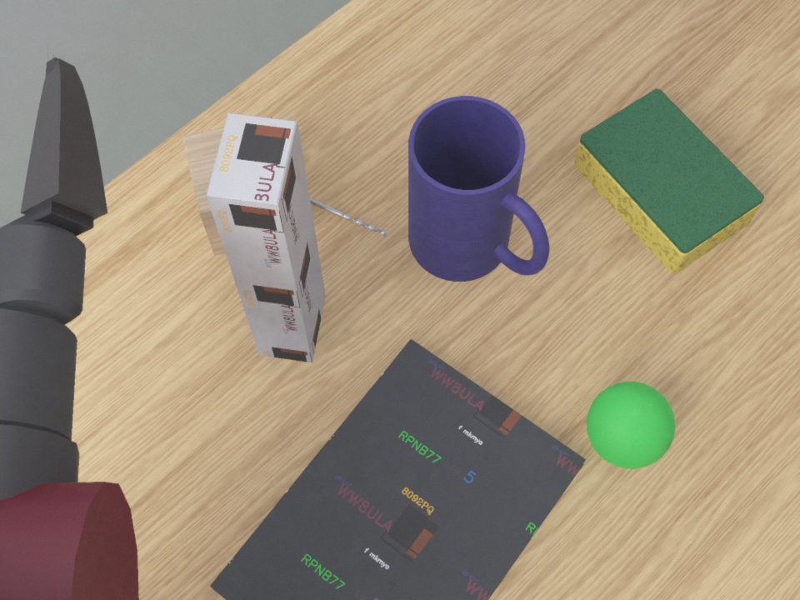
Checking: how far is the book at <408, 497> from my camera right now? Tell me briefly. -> That's 65 centimeters.
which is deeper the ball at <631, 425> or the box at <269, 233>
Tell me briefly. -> The ball lies farther out.
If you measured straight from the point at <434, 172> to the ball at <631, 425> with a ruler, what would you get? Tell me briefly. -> 21 centimeters or so.
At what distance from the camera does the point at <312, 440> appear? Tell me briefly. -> Depth: 68 centimeters.
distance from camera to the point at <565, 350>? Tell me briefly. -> Its depth is about 70 centimeters.
